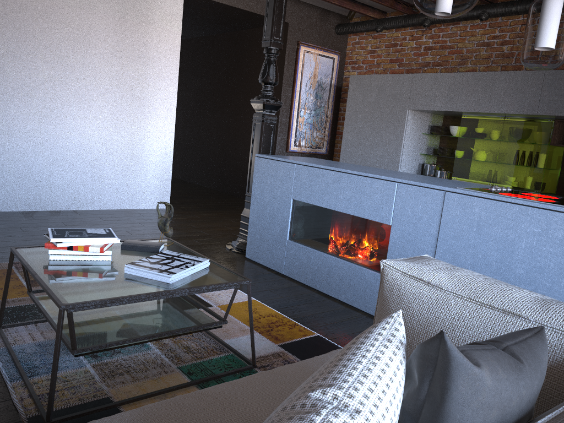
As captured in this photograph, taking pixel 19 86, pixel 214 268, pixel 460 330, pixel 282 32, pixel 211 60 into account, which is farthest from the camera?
pixel 211 60

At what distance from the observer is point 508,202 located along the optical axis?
2277 millimetres

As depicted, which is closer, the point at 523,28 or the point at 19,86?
the point at 19,86

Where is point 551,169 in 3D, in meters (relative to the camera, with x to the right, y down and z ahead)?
(2.61, -0.44, 4.73)

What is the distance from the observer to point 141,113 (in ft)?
17.5

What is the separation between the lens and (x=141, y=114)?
5330 millimetres

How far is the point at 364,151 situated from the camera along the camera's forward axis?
591 centimetres

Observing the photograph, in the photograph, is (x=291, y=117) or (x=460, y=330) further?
(x=291, y=117)

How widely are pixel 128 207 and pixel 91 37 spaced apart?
1785 mm

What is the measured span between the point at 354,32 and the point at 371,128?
5.38ft

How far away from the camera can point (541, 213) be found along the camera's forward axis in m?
2.15

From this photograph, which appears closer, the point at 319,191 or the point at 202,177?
the point at 319,191

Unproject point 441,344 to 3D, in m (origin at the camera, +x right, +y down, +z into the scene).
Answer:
(0.22, 0.18, 0.68)

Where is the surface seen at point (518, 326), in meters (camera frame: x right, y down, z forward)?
(0.61, 0.29, 1.26)

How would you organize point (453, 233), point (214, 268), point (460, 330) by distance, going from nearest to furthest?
1. point (460, 330)
2. point (214, 268)
3. point (453, 233)

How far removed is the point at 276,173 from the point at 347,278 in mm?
985

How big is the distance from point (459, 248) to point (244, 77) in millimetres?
5323

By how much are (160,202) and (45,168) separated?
9.75 ft

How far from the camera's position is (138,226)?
4665mm

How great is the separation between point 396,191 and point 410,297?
1339 mm

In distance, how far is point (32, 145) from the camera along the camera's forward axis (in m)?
4.71

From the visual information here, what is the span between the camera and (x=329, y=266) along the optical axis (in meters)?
3.18

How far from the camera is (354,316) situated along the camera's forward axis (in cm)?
289
